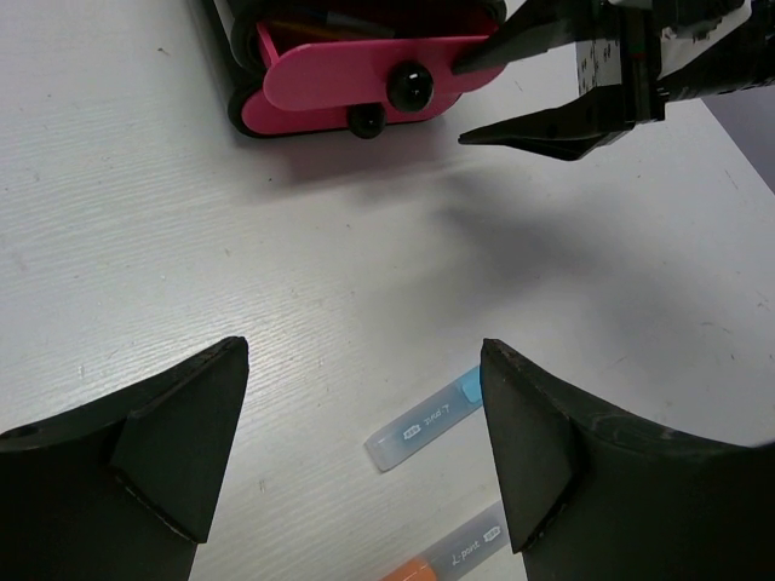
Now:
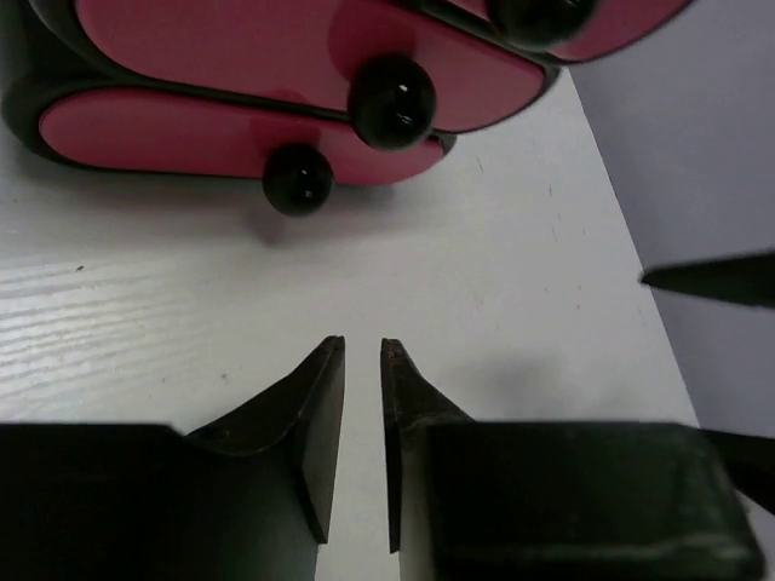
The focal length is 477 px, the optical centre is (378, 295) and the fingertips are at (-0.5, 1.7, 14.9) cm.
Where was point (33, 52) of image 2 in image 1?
[235, 81]
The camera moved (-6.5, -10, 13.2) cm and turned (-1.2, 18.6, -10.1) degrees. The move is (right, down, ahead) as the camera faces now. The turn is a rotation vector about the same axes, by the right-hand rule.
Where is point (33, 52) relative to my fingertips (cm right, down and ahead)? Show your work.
In image 1: (235, 81)
Lens distortion: small
Corrected for the turn = (235, 81) rotated by (1.2, -18.6, 10.1) degrees = (90, -7)
Shift in y = -7 − 52 = -59 px
Pixels from centre = -7 − 295 = -302 px
Depth = (focal length × move down − pixels from centre × move ahead) / shift = (477 × (-10) − (-302) × 13.2) / (-59) = (-4770 − (-3986.4)) / (-59) = -783.6 / (-59) = 13.3 cm
Right of the camera ≈ -9.8 cm
Down from the camera ≈ -6.9 cm
From the fingertips = (right, down, depth) − fingertips = (-9.8, -6.9, 13.3) − (-0.5, 1.7, 14.9) = (-9.3, -8.6, -1.6) cm
If I closed now, would that point be between the fingertips? no
